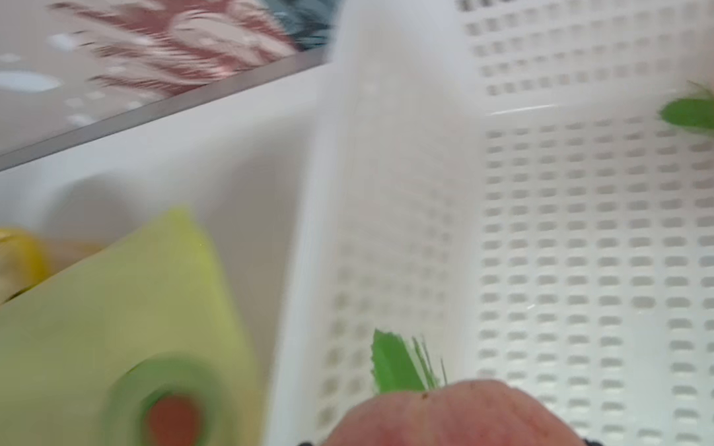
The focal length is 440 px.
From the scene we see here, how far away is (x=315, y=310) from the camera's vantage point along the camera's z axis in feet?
0.652

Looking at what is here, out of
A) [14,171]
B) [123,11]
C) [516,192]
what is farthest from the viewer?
[14,171]

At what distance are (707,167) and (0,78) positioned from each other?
613 millimetres

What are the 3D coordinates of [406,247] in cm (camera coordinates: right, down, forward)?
(2.9, 1.2, 24.0)

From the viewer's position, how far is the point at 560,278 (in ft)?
0.728

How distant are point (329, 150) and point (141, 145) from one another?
31.8cm

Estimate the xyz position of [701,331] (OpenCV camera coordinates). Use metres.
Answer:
(0.161, 0.048, 0.182)

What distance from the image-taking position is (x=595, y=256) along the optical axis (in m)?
0.215

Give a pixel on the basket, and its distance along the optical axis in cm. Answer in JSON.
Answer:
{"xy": [701, 300], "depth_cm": 18.4}

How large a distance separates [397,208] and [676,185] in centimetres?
14.7

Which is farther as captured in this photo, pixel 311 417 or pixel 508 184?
pixel 508 184

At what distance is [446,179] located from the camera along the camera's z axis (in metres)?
0.259

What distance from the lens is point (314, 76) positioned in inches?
14.58

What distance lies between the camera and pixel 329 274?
0.204 meters

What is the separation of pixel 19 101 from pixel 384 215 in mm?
489

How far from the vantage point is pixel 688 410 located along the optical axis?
7.01 inches

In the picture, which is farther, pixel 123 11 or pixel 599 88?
pixel 123 11

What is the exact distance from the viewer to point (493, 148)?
0.261m
